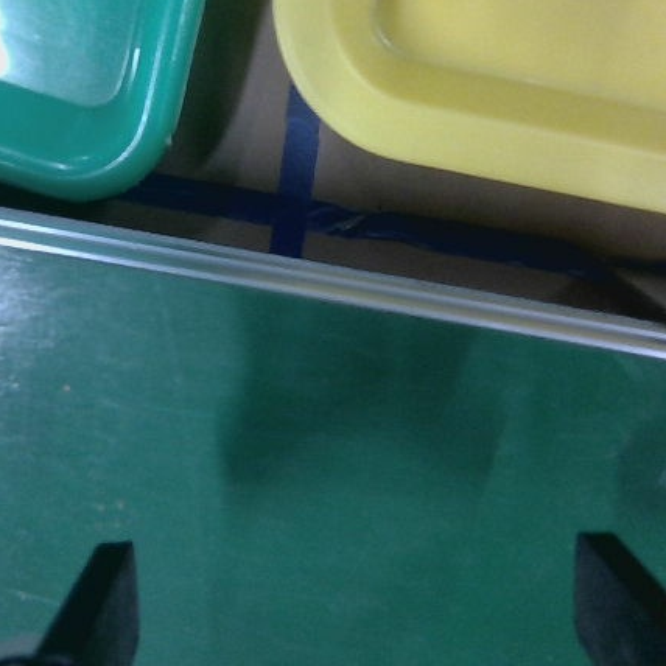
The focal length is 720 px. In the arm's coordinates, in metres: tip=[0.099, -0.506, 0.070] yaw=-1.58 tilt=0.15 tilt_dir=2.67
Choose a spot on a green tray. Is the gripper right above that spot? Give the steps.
Green tray: pixel (16, 52)
Where the gripper would land: (350, 541)
Error right in the image ≈ -0.092 m
Error up in the image ≈ 0.112 m
Image right, in the arm's axes = (cos(yaw), sin(yaw)) = (cos(-1.58), sin(-1.58)) = (-0.009, -1.000)
Image up, in the arm's axes = (-sin(yaw), cos(yaw)) = (1.000, -0.009)
Move = error right * image right + error up * image up = -0.092 * (-0.009, -1.000) + 0.112 * (1.000, -0.009) = (0.113, 0.091) m
Goal = tip + move = (0.099, -0.506) + (0.113, 0.091) = (0.212, -0.415) m
Distance to move = sqrt(0.113^2 + 0.091^2) = 0.145 m
Lined up (within 0.02 m)? 0.145 >= 0.02, so no
